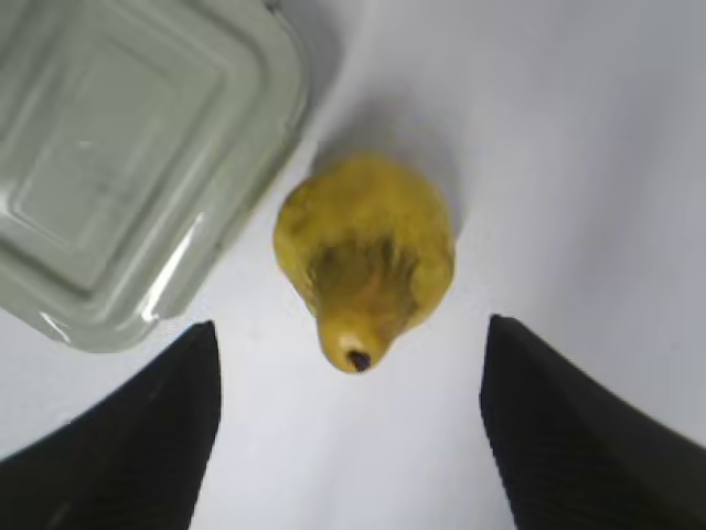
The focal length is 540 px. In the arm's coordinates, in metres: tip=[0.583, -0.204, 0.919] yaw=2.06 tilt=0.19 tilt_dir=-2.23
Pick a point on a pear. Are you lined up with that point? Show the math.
Pear: pixel (371, 250)
Where the gripper would land: (358, 292)
Gap right in the picture ≈ 0.003 m
Gap up in the picture ≈ 0.008 m
Picture right, in the arm's axes = (cos(yaw), sin(yaw)) = (cos(2.06), sin(2.06)) = (-0.470, 0.883)
Picture up, in the arm's axes = (-sin(yaw), cos(yaw)) = (-0.883, -0.470)
Move = gap right · picture right + gap up · picture up = 0.003 · (-0.470, 0.883) + 0.008 · (-0.883, -0.470) = (-0.008, -0.001) m
Target = tip + move = (0.583, -0.204) + (-0.008, -0.001) = (0.575, -0.205) m
Length of the move = √((-0.008)² + (-0.001)²) = 0.008 m
Lined up (within 0.02 m)? 0.008 < 0.02, so yes
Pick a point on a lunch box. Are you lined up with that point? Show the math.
Lunch box: pixel (121, 166)
Where the gripper would land: (358, 292)
Gap right in the picture ≈ -0.081 m
Gap up in the picture ≈ 0.034 m
Picture right, in the arm's axes = (cos(yaw), sin(yaw)) = (cos(2.06), sin(2.06)) = (-0.470, 0.883)
Picture up, in the arm's axes = (-sin(yaw), cos(yaw)) = (-0.883, -0.470)
Move = gap right · picture right + gap up · picture up = -0.081 · (-0.470, 0.883) + 0.034 · (-0.883, -0.470) = (0.008, -0.088) m
Target = tip + move = (0.583, -0.204) + (0.008, -0.088) = (0.591, -0.292) m
Length of the move = √(0.008² + (-0.088)²) = 0.088 m
Lined up (within 0.02 m)? 0.088 ≥ 0.02, so no
